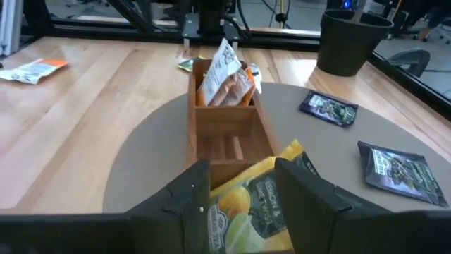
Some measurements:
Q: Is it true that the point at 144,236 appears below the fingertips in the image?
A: Yes.
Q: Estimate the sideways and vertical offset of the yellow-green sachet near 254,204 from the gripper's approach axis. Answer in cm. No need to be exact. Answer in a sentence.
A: In the gripper frame, pointing the fingers straight at the yellow-green sachet near 254,204 calls for a shift of 1 cm to the right and 5 cm down.
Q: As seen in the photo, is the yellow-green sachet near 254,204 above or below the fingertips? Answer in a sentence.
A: In the photo, the yellow-green sachet near 254,204 is below the fingertips.
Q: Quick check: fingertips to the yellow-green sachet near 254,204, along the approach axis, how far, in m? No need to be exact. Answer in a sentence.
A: The yellow-green sachet near 254,204 lies ahead of the gripper tips, along the gripper axis, by 0.03 m.
